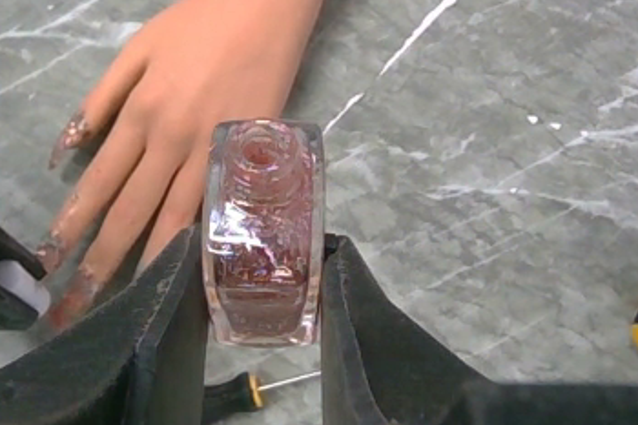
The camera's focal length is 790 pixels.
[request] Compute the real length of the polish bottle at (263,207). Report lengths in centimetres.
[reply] Around 4.0 cm long.
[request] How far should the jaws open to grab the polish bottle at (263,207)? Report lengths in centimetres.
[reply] Around 2.0 cm across.
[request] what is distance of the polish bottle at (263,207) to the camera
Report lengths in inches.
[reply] Roughly 5.2 in.
